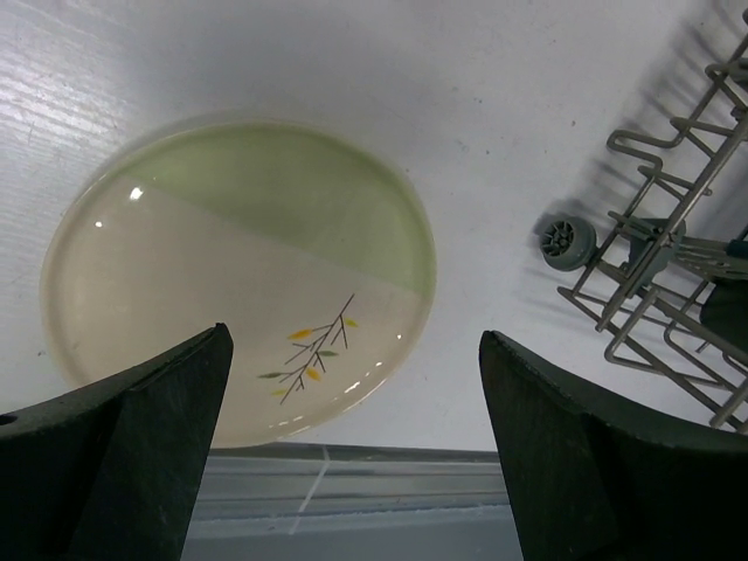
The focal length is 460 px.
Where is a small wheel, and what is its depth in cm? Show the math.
Position in the image: (569, 239)
Endpoints: (540, 244), (595, 244)
Size in pixels = 595 - 540 = 55 px
Physical size ≈ 3.4 cm
Distance from the camera = focal length · physical size / size in pixels = 460 · 3.4 / 55 = 28.4 cm
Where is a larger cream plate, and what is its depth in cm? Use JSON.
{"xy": [271, 230], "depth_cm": 23.8}
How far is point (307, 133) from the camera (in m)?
0.219
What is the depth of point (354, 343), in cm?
29.5
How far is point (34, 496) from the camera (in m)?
0.064
